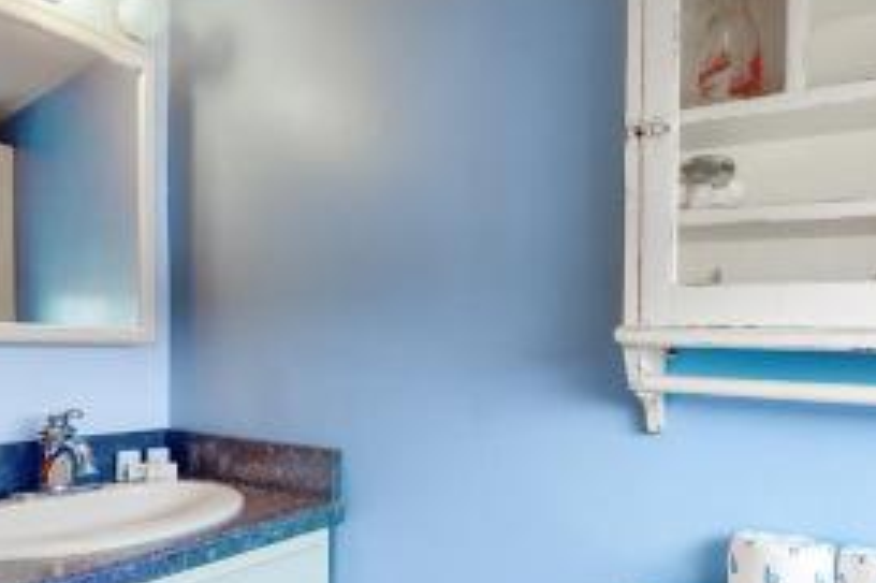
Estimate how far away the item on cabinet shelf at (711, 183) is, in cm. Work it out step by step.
Edge pixels: (680, 182), (742, 182)
Actual size ≈ 9.0 cm
Apparent size = 742 − 680 = 62 px
Focal length ≈ 750 px
Distance from the camera = focal length × actual size ÷ apparent size = 750 × 9.0 ÷ 62 = 108.9 cm
